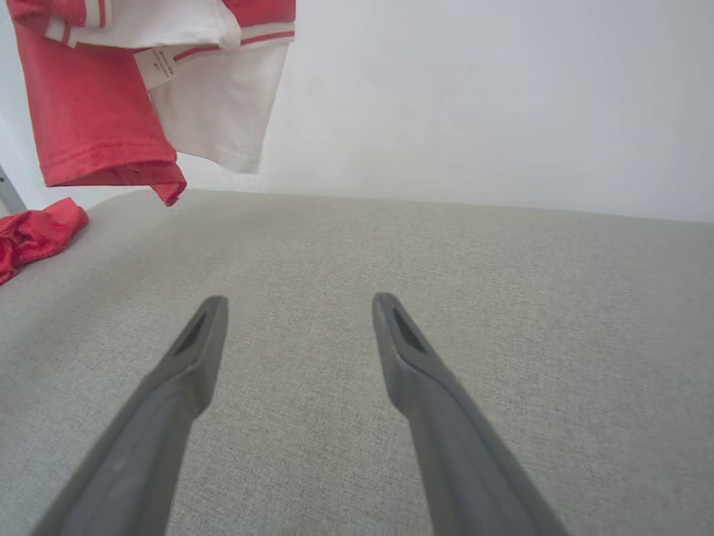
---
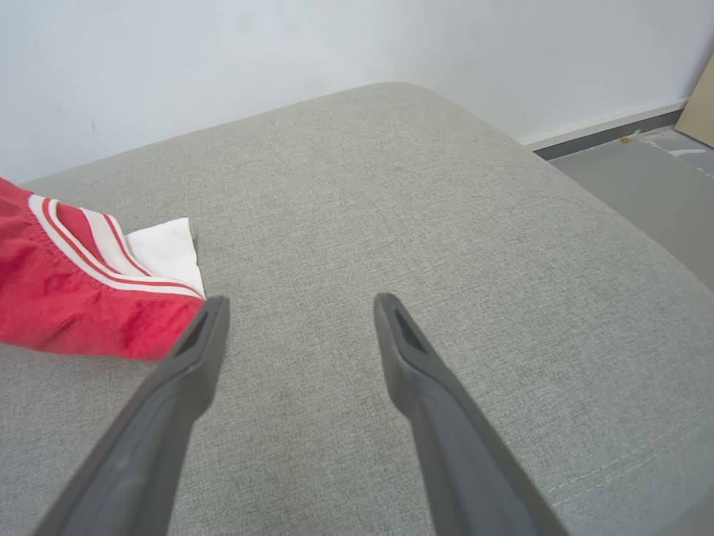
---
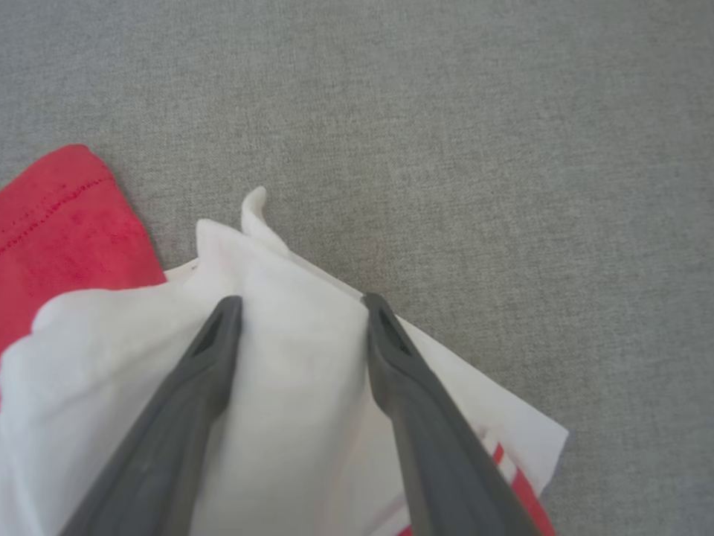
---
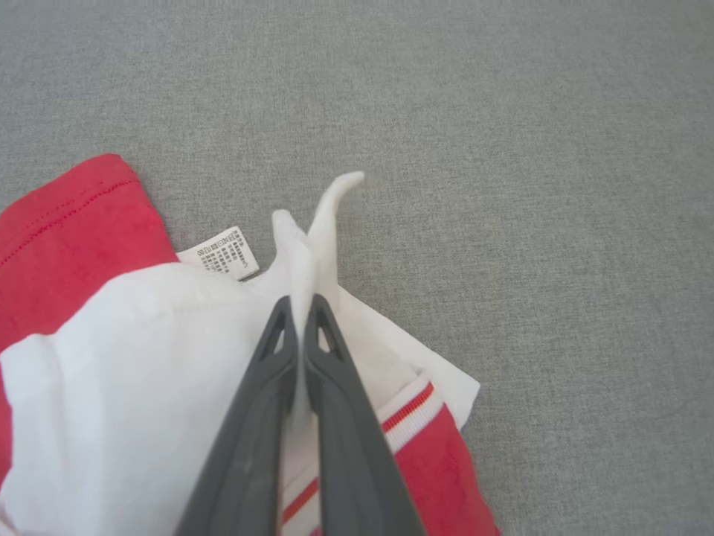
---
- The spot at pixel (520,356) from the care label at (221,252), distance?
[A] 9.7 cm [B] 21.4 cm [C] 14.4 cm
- C
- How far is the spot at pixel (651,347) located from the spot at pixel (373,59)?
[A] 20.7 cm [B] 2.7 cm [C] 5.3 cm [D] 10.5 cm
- A
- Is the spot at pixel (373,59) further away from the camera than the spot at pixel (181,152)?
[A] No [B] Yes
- B
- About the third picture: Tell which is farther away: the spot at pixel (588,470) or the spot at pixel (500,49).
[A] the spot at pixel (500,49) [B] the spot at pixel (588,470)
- A
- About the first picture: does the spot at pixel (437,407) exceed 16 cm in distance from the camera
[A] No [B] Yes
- A
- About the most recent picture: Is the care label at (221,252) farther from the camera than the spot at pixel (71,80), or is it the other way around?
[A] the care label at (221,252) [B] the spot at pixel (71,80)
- B
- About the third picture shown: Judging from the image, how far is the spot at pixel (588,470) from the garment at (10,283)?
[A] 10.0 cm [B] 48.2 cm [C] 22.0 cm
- C
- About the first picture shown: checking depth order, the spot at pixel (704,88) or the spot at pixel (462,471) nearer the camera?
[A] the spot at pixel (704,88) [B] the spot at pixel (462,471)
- B
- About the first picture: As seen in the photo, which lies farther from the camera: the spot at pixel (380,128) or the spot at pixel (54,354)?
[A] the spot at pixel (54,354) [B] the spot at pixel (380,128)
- B
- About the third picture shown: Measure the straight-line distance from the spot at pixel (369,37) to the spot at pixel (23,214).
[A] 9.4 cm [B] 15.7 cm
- B
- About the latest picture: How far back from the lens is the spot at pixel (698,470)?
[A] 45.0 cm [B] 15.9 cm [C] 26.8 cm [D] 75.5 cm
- B
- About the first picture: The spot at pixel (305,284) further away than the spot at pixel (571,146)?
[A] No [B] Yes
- A
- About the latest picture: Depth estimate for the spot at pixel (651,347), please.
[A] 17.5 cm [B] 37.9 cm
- A
